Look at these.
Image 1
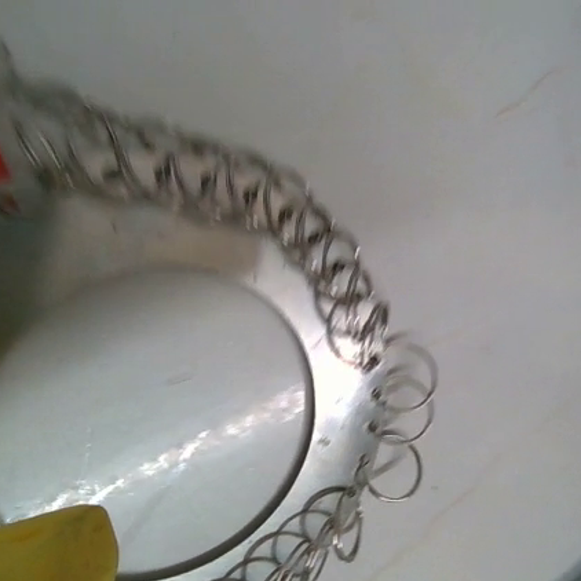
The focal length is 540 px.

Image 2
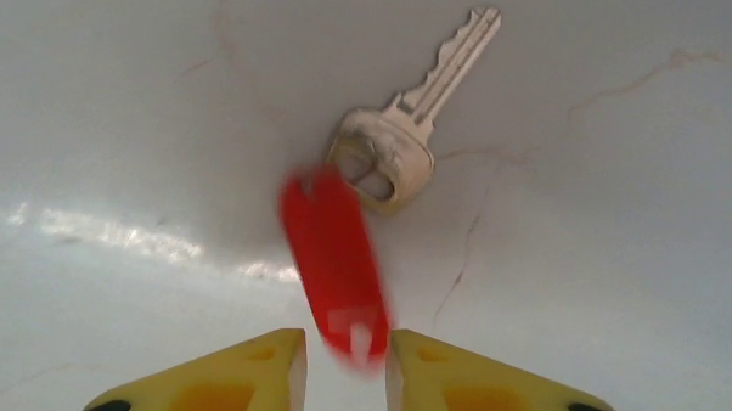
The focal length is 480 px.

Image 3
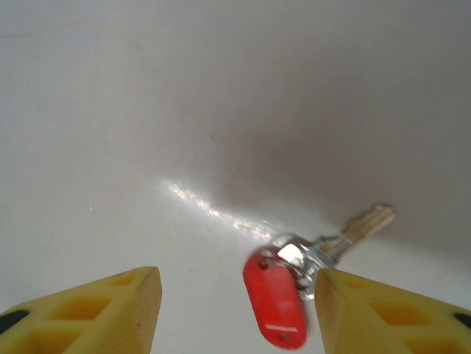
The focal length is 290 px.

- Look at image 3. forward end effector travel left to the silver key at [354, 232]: 20 mm
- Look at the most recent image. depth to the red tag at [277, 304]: 122 mm
